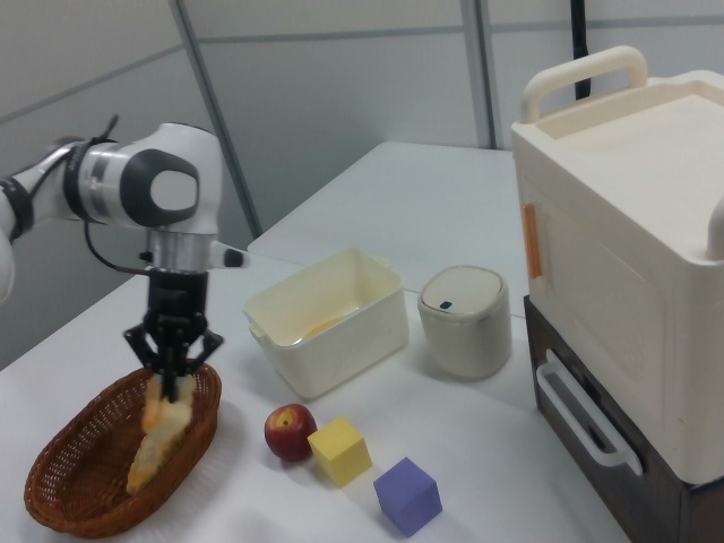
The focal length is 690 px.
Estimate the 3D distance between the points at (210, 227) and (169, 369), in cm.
19.8
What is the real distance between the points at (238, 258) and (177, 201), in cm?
14.3
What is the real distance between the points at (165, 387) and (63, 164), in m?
0.310
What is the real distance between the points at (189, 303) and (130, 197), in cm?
17.2
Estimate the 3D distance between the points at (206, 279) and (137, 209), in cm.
15.8
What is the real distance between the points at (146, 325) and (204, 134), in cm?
26.0
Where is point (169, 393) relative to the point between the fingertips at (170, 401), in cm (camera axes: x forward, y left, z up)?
-0.3, 0.1, 1.1
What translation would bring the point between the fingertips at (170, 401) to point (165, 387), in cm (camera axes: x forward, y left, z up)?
-1.3, 0.2, 2.0
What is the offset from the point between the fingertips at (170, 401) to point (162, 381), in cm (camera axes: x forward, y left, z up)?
-0.9, 0.8, 2.7
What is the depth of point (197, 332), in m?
0.892
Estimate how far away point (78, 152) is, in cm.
79.3
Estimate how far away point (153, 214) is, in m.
0.776
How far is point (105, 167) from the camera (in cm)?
76.3
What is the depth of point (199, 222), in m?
0.859
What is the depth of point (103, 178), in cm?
76.2
